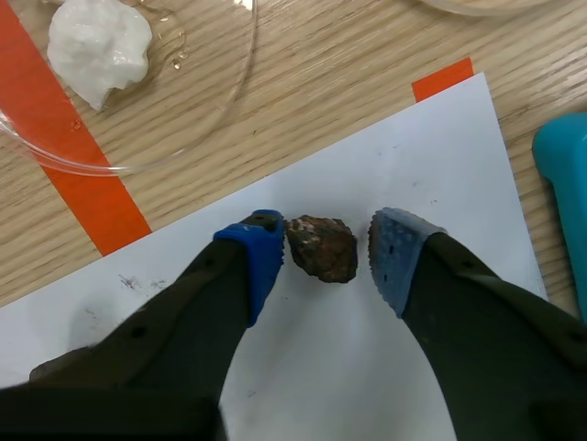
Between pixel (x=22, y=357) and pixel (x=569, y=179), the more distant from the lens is pixel (x=22, y=357).
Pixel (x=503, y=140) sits 4.6 inches from the camera.
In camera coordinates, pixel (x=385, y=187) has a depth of 4.8 inches.
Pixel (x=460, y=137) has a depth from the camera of 4.6 inches.
